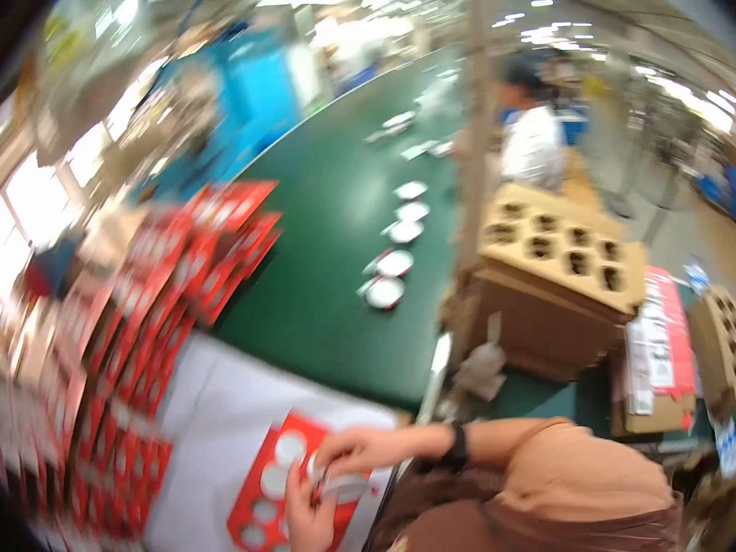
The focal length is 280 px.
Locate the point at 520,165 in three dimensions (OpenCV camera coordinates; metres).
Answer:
(0.514, -0.383, 0.810)

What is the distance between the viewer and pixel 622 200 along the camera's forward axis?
1.612 metres

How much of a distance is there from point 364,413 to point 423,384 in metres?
0.140

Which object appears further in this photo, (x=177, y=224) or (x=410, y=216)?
(x=410, y=216)

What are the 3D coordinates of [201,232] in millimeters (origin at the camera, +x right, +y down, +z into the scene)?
(-485, -128, 713)

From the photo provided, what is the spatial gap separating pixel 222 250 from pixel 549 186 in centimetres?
107.3

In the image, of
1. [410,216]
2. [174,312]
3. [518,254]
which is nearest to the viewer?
[518,254]

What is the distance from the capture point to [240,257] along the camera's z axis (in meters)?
0.808

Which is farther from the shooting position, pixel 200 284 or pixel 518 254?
pixel 200 284

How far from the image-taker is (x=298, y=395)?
0.588m

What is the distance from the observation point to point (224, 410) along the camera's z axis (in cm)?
58.4

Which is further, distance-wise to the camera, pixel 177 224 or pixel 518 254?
pixel 177 224

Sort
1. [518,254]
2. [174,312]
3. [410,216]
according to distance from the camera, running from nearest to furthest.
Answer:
1. [518,254]
2. [174,312]
3. [410,216]

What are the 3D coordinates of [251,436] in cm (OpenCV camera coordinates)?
(-28.1, 37.6, 55.1)

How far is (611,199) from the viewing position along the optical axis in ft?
5.547

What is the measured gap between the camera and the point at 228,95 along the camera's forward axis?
2.109m

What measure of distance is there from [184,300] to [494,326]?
766 mm

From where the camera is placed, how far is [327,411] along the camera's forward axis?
0.549 meters

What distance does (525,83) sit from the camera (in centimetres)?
73.0

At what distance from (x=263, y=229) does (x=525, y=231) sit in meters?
0.740

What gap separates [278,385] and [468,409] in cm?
43.2

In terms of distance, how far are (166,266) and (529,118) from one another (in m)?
1.223

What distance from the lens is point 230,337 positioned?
0.750 metres
